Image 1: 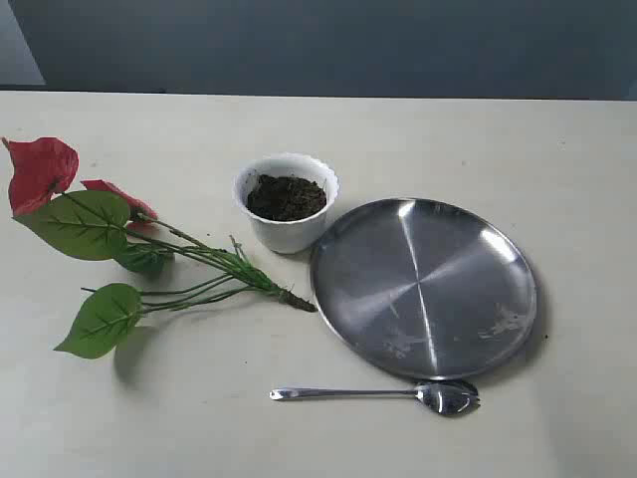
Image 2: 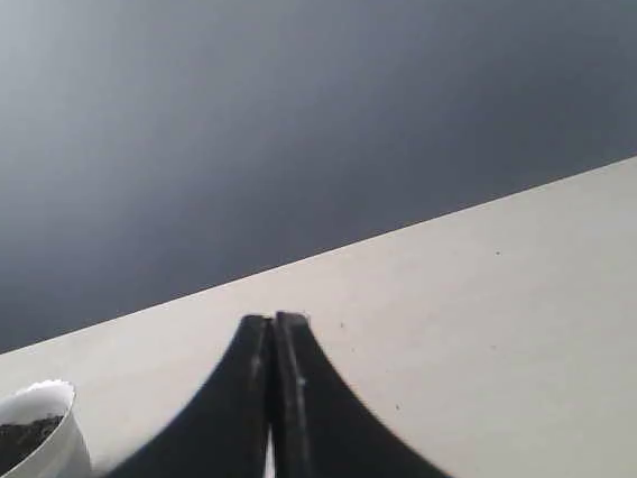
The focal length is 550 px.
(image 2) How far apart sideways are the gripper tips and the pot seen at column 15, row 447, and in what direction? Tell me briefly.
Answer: Roughly 0.214 metres to the left.
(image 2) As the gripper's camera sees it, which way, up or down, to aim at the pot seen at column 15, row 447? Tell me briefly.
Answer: Down.
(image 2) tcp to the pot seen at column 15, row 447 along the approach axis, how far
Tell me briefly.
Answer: About 0.267 metres along the axis.
